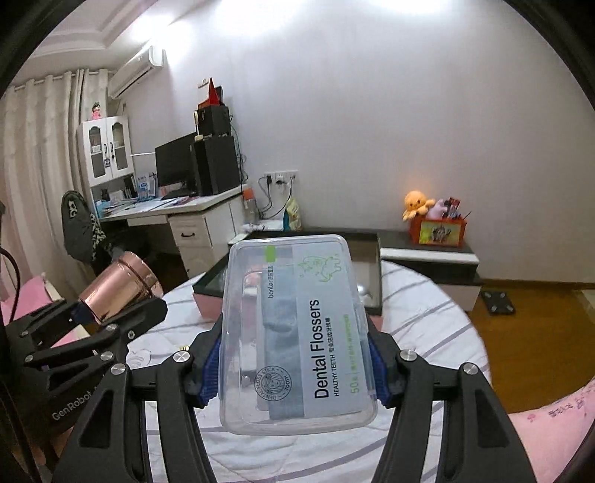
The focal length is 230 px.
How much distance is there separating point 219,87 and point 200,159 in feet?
1.747

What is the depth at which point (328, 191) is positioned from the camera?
1.388 metres

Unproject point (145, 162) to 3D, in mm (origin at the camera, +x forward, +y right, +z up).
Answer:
(1793, -1457, 906)

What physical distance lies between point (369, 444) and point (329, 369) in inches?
6.06

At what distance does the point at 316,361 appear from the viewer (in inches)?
3.16

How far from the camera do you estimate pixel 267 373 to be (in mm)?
78

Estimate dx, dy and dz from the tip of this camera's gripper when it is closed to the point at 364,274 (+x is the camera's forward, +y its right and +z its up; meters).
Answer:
(0.273, 0.130, 0.001)

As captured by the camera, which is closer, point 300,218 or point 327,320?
point 327,320

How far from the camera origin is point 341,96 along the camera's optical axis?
1.086 m

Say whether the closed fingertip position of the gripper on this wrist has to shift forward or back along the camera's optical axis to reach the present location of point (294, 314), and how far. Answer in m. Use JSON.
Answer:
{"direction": "back", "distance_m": 0.037}

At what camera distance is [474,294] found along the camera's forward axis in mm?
950

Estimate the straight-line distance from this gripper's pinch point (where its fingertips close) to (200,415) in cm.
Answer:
17.6

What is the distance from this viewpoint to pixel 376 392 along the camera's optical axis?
70 millimetres

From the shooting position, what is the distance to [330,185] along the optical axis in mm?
1365

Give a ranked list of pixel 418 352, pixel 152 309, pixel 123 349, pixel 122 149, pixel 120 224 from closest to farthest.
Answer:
pixel 123 349 < pixel 152 309 < pixel 418 352 < pixel 120 224 < pixel 122 149

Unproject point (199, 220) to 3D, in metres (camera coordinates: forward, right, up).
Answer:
(1.148, -0.500, 0.180)

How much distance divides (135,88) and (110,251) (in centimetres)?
168.6

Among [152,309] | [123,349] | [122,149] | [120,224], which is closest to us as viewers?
[123,349]

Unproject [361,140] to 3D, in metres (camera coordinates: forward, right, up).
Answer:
(1.180, 0.400, 0.663)

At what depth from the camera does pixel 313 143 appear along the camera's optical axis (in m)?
1.278

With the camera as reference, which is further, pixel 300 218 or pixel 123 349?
pixel 300 218

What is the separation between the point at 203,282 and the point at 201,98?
135.1 cm

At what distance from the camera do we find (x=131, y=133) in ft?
5.556

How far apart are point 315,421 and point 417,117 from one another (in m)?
1.442

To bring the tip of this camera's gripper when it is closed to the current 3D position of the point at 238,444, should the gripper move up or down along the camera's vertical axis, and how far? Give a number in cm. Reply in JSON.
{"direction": "down", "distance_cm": 14.3}

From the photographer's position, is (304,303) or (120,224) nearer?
(304,303)

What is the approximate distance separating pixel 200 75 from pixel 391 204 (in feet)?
5.535
